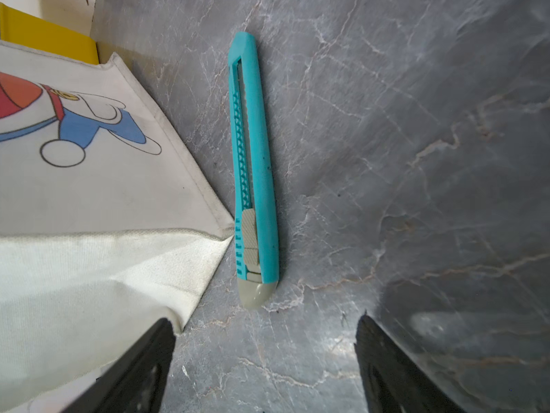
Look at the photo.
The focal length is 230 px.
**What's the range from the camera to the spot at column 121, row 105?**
212 mm.

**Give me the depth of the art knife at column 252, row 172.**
135 mm.

